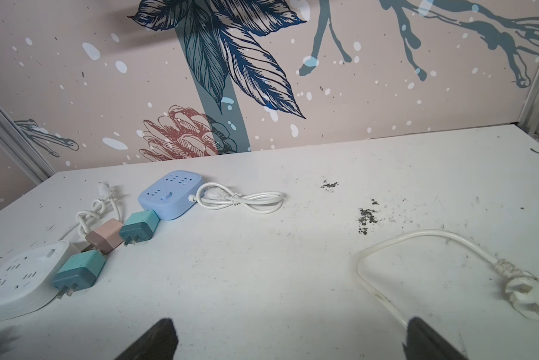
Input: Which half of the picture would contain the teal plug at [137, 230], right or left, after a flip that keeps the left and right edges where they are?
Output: left
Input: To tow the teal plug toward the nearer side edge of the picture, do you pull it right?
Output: no
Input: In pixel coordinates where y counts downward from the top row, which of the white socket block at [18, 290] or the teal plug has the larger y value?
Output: the white socket block
